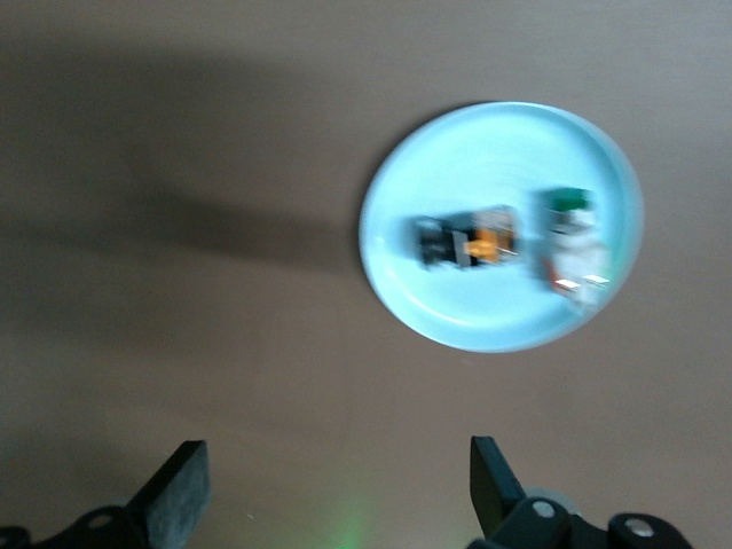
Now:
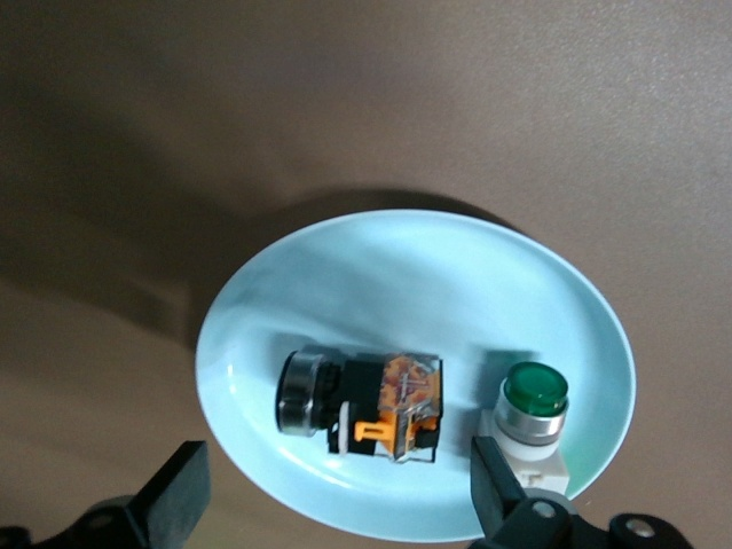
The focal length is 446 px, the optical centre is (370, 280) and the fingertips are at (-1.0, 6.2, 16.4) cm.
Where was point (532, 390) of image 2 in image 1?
[569, 196]
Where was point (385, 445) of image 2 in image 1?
[487, 259]
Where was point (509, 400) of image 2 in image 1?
[557, 210]
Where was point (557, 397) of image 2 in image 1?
[586, 198]
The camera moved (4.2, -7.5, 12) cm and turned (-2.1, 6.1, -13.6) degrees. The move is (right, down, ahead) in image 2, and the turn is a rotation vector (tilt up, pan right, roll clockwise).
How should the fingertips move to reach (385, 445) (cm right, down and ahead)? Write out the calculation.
Same point in image 1: (487, 259)
Lens distortion: small
With the camera's turn undone = (487, 259) rotated by (2.1, -6.1, 13.6) degrees = (441, 265)
Disparity in y = 265 - 445 = -180 px
Pixels from centre = 265 - 280 = -15 px
Depth = (focal length * move down - pixels from centre * move ahead) / disparity = (446 * (-7.5) - (-15) * 12) / (-180) = (-3345 - (-180)) / (-180) = -3165 / (-180) = 17.6 cm
Right of the camera = (x - centre x) * depth / focal length = (385 - 370) * 17.6 / 446 = 0.6 cm
Down from the camera = (y - centre y) * depth / focal length = (445 - 280) * 17.6 / 446 = 6.5 cm
Offset = (right, down, depth) - fingertips = (0.6, 6.5, 17.6) - (-1.0, 6.2, 16.4) = (1.6, 0.3, 1.2) cm
Would the fingertips close on that exact spot? maybe
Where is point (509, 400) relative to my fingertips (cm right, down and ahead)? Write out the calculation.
Same point in image 1: (557, 210)
Lens distortion: small
With the camera's turn undone = (557, 210) rotated by (2.1, -6.1, 13.6) degrees = (517, 235)
Disparity in y = 235 - 400 = -165 px
Pixels from centre = 235 - 280 = -45 px
Depth = (focal length * move down - pixels from centre * move ahead) / disparity = (446 * (-7.5) - (-45) * 12) / (-165) = (-3345 - (-540)) / (-165) = -2805 / (-165) = 17.0 cm
Right of the camera = (x - centre x) * depth / focal length = (509 - 370) * 17.0 / 446 = 5.3 cm
Down from the camera = (y - centre y) * depth / focal length = (400 - 280) * 17.0 / 446 = 4.6 cm
Offset = (right, down, depth) - fingertips = (5.3, 4.6, 17.0) - (-1.0, 6.2, 16.4) = (6.3, -1.6, 0.6) cm
Would the fingertips close on that exact spot? no
